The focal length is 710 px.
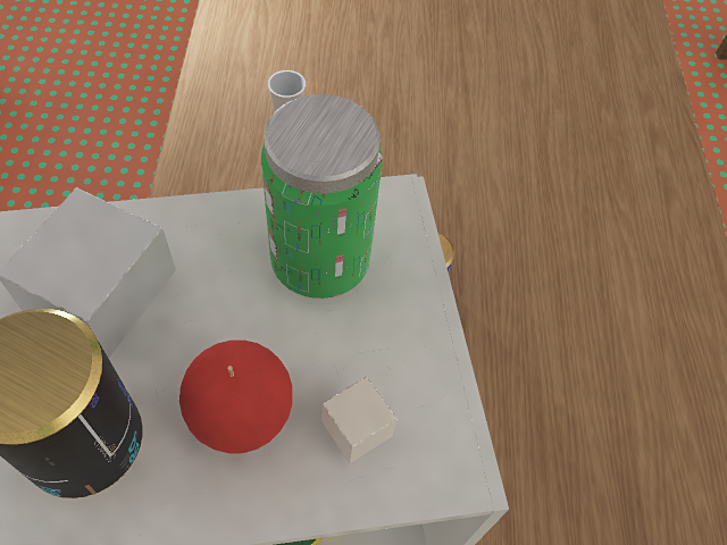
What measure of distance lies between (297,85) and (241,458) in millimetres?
941

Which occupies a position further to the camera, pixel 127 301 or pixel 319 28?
pixel 319 28

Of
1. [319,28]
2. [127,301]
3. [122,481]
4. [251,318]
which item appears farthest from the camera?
[319,28]

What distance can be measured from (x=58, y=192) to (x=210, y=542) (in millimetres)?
2098

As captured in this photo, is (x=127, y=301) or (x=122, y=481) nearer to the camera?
(x=122, y=481)

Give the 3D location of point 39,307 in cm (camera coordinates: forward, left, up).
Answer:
(45.4, 21.0, -2.2)

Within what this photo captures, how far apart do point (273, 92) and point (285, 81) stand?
5.7 cm

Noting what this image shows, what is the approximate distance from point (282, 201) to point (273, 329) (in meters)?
0.11

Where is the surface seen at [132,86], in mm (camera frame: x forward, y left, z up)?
(2533, 830, 667)

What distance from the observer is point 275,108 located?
126.1cm

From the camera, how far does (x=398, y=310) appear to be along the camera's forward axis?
20.00 inches

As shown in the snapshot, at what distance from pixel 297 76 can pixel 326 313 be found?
845 millimetres

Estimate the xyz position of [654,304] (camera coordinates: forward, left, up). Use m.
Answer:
(1.146, -0.461, -0.051)

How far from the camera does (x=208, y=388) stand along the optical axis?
404mm

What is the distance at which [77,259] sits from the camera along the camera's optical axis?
451 mm

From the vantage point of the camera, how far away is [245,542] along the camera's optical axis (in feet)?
1.38

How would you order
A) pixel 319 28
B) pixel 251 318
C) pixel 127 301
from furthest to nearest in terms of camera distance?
pixel 319 28 > pixel 251 318 > pixel 127 301

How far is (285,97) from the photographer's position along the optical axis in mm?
1220

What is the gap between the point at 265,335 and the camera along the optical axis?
0.49 metres

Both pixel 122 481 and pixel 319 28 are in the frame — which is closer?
pixel 122 481

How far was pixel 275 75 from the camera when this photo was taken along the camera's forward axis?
1248 millimetres

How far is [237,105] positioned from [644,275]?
2.538ft

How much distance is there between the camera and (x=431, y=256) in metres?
0.53
